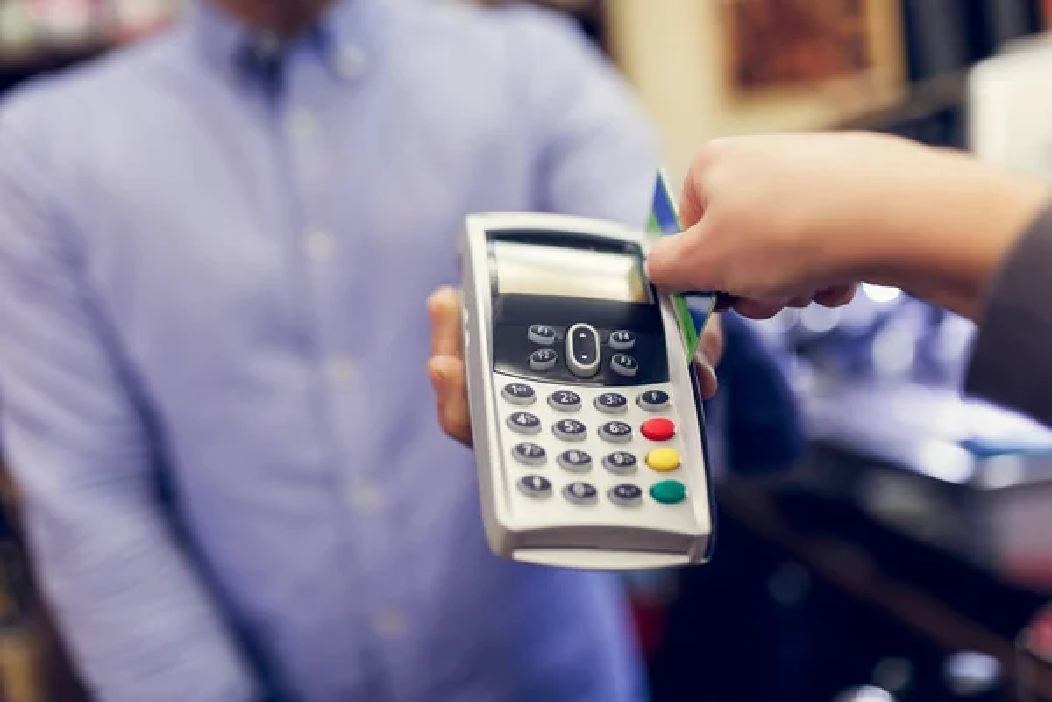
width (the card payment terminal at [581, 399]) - 97 millimeters.
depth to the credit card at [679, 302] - 734 millimeters.
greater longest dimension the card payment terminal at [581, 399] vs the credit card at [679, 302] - The card payment terminal.
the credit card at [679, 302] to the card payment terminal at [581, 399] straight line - 60 millimeters.
